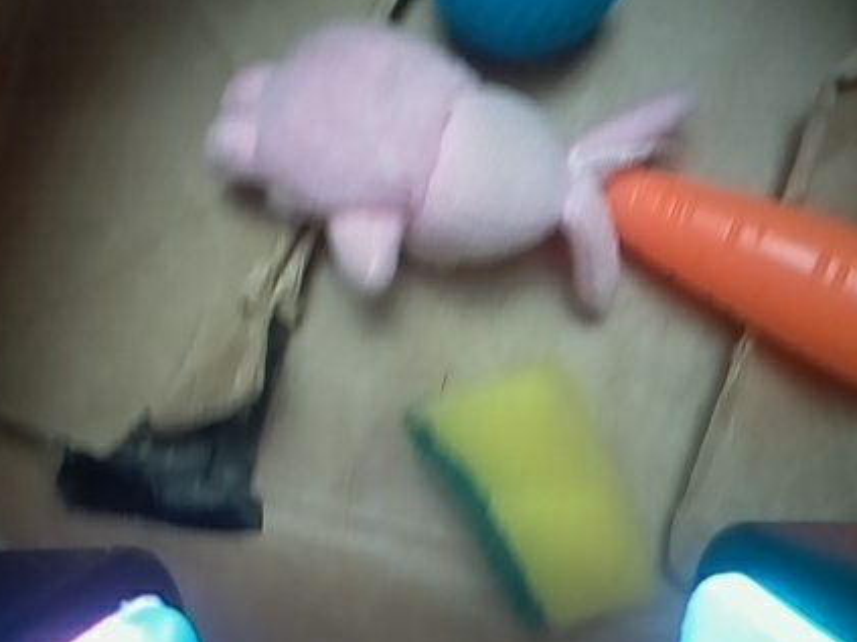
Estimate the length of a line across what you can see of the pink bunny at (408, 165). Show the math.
True span ≈ 8.2 cm
Endpoints: (218, 119), (608, 215)
Span in the image = sqrt((608 - 218)^2 + (215 - 119)^2) = 402 px
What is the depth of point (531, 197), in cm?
12.8
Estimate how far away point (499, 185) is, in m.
0.126
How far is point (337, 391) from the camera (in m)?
0.161
